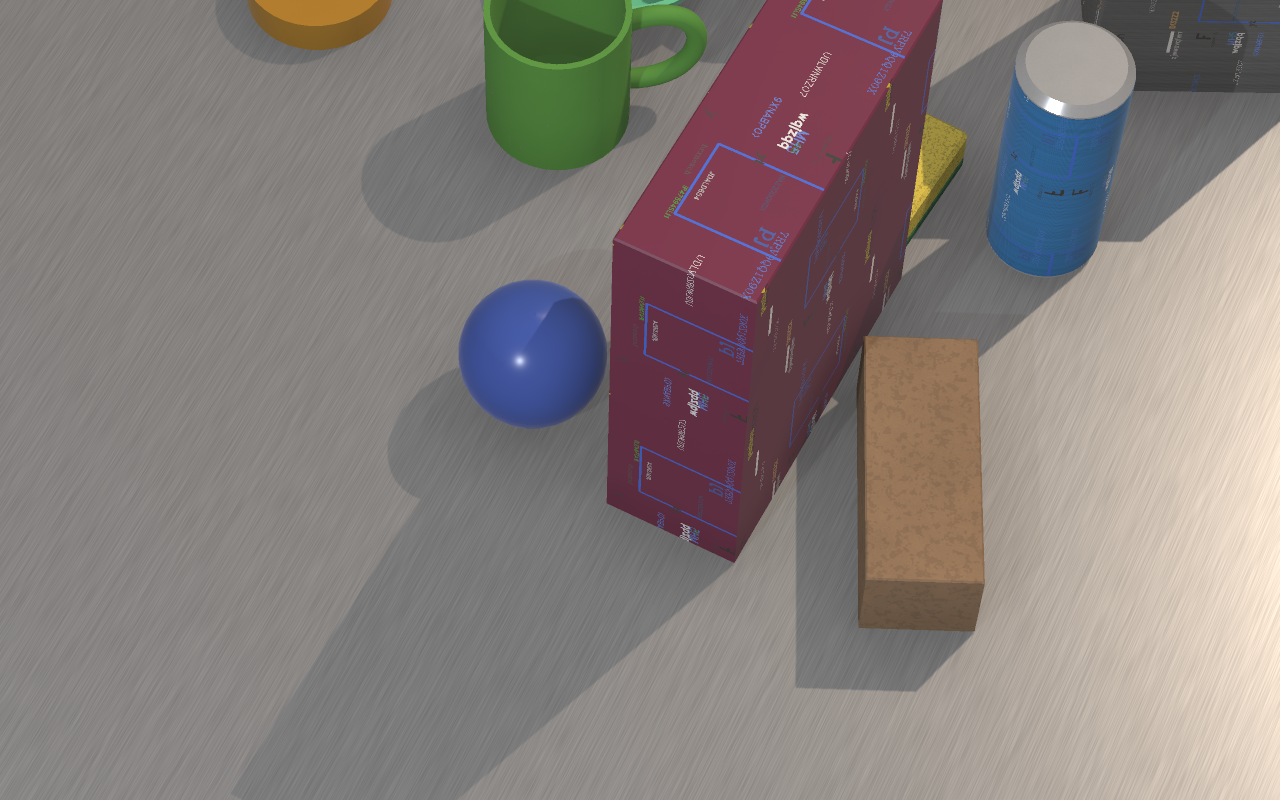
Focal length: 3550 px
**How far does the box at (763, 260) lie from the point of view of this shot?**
About 1.40m.

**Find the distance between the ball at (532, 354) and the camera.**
Somewhere near 1.55m.

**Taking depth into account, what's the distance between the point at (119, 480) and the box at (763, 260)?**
They're about 0.35m apart.

